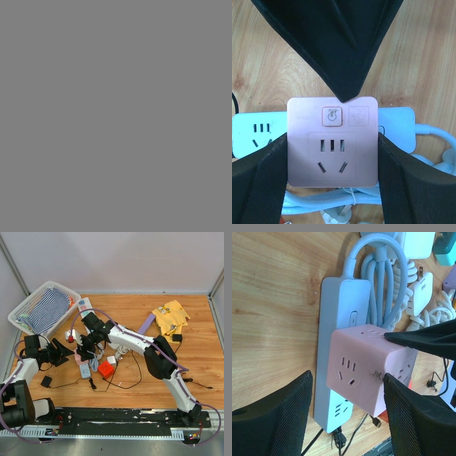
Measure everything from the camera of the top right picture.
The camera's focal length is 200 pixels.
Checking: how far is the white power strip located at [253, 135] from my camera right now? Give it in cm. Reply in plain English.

18.9 centimeters.

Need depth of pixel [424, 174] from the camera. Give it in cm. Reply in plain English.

It's 7.3 centimeters away.

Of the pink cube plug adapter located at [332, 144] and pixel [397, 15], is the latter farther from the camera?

yes

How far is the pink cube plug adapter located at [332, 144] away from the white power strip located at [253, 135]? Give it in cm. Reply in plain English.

They're about 9.9 centimeters apart.

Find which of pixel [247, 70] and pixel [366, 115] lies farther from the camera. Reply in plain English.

Pixel [247, 70] is the more distant one.

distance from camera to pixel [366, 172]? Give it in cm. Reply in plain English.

12.8 centimeters from the camera.

